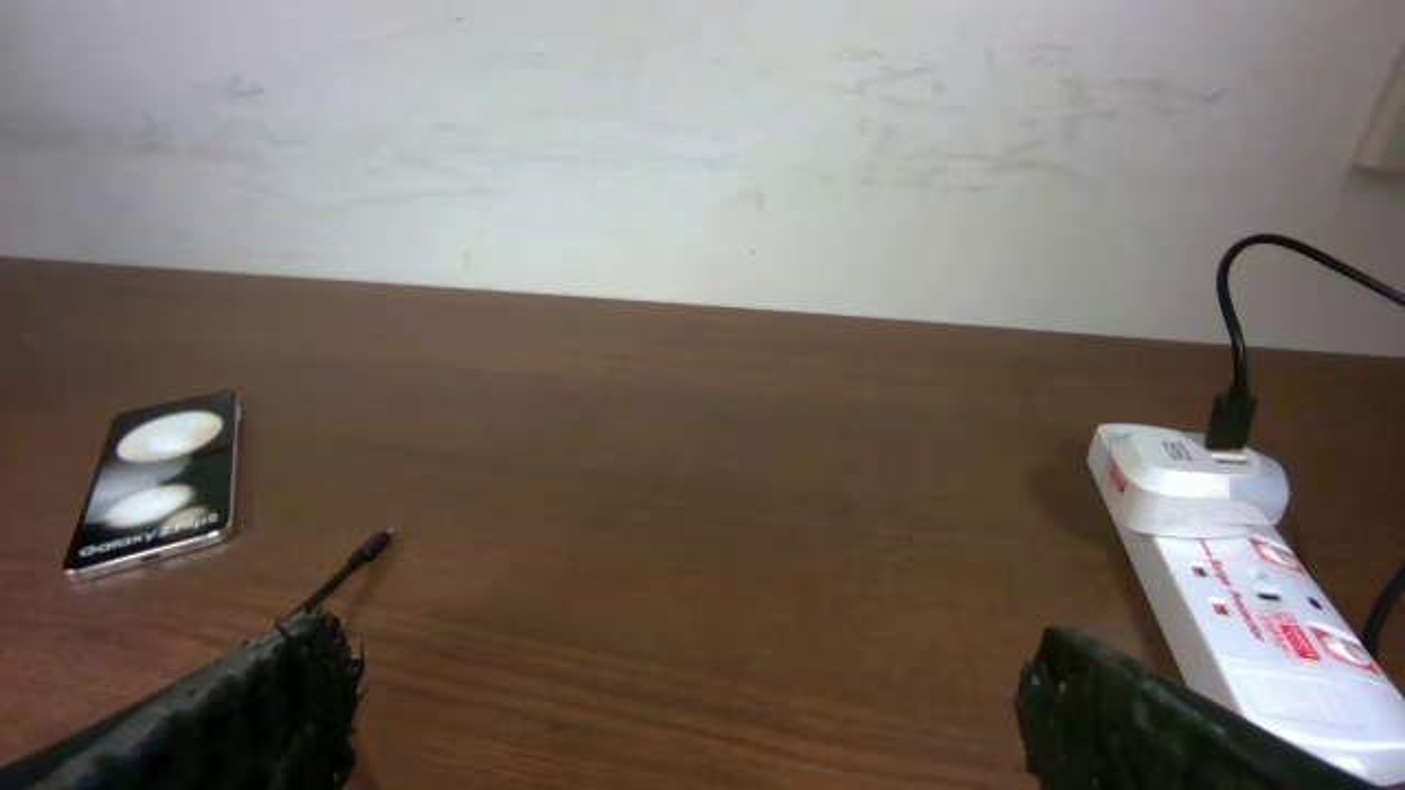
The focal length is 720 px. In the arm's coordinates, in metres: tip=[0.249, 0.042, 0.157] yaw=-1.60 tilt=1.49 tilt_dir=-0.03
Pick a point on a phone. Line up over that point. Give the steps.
Phone: at (159, 512)
Where the gripper would land: below the image
Error right in the image: about -0.295 m
Error up in the image: about 0.233 m
Image right, in the arm's axes = (cos(yaw), sin(yaw)) = (cos(-1.60), sin(-1.60)) = (-0.029, -1.000)
Image up, in the arm's axes = (-sin(yaw), cos(yaw)) = (1.000, -0.029)
Move = error right * image right + error up * image up = -0.295 * (-0.029, -1.000) + 0.233 * (1.000, -0.029) = (0.242, 0.288) m
New position = tip + move = (0.249, 0.042) + (0.242, 0.288) = (0.491, 0.330) m
Distance to move = sqrt(0.242^2 + 0.288^2) = 0.376 m
Already lined up (within 0.02 m)? 0.376 >= 0.02, so no
